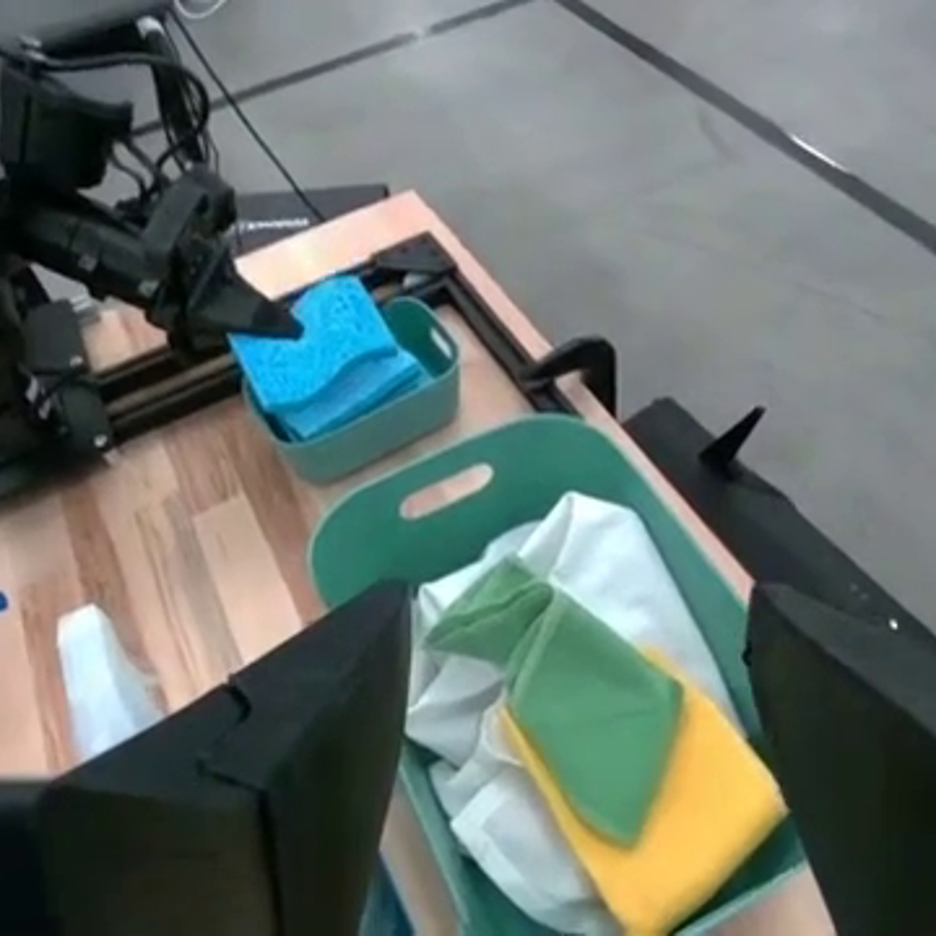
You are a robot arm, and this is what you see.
| the light-green cloth @ x=591, y=698 distance along gripper axis (centimeters) | 25 |
| the white cloth @ x=591, y=549 distance along gripper axis (centimeters) | 32 |
| the yellow cloth @ x=718, y=807 distance along gripper axis (centimeters) | 22 |
| in-plane offset from the gripper axis to the light-green cloth @ x=591, y=698 (centimeters) | right: 3, down: 19 |
